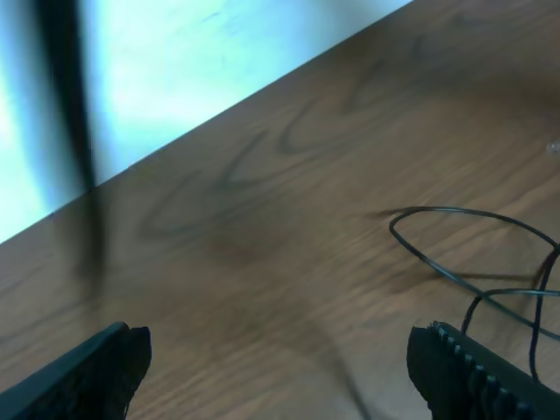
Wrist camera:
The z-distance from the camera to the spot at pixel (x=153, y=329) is 0.419 m.
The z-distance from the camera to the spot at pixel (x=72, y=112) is 0.412 m.
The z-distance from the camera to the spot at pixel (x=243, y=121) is 0.527 m.
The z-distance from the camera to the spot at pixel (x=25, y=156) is 0.419 m.
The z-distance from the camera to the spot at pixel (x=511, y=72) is 0.510 m.
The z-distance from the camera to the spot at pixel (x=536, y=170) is 0.443 m.
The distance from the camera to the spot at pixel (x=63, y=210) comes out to 0.501 m.
